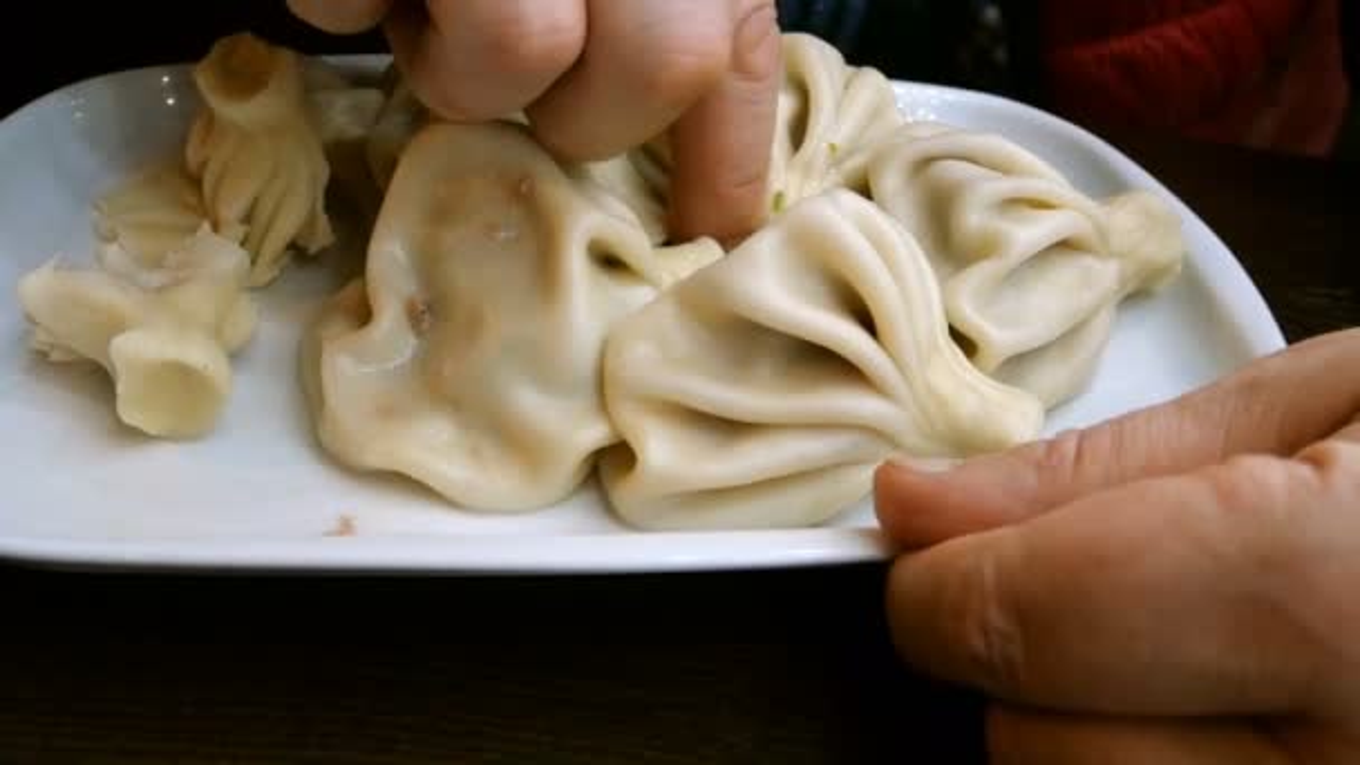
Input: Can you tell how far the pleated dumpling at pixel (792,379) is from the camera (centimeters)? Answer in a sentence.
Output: The photo places the pleated dumpling at pixel (792,379) at a depth of 39.3 centimeters.
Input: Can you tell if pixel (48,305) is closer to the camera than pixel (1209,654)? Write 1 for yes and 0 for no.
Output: 0
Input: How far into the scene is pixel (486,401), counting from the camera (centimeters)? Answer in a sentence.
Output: The camera is separated from pixel (486,401) by 39.0 centimeters.
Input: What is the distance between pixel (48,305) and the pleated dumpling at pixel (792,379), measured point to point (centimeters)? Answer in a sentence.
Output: The 3D distance between pixel (48,305) and the pleated dumpling at pixel (792,379) comes to 14.3 centimeters.
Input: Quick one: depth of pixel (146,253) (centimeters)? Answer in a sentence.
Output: The photo places pixel (146,253) at a depth of 43.4 centimeters.
